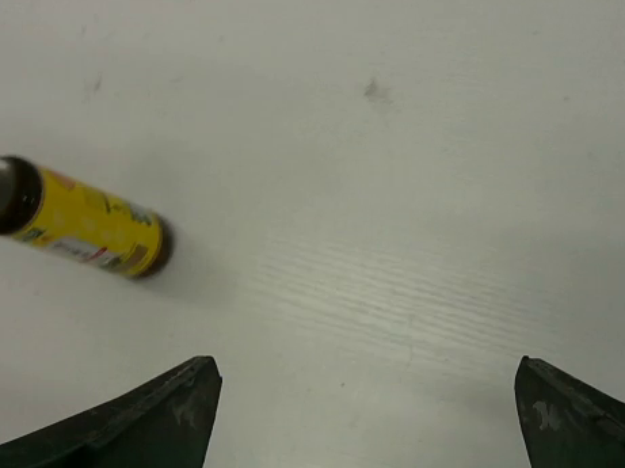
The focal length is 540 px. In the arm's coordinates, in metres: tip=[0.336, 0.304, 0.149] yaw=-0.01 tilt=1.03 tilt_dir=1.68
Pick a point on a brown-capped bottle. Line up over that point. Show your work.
Brown-capped bottle: pixel (18, 200)
Going straight down, the gripper lands at: (421, 375)
Error right in the image ≈ -0.153 m
Error up in the image ≈ 0.071 m
Image right, in the arm's axes = (cos(yaw), sin(yaw)) = (cos(-0.01), sin(-0.01)) = (1.000, -0.010)
Image up, in the arm's axes = (-sin(yaw), cos(yaw)) = (0.010, 1.000)
Move = error right × image right + error up × image up = -0.153 × (1.000, -0.010) + 0.071 × (0.010, 1.000) = (-0.152, 0.073) m
New position = tip + move = (0.336, 0.304) + (-0.152, 0.073) = (0.184, 0.377) m
Distance to move = √((-0.152)² + 0.073²) = 0.169 m
Lined up before the move (within 0.02 m)? 0.169 ≥ 0.02, so no
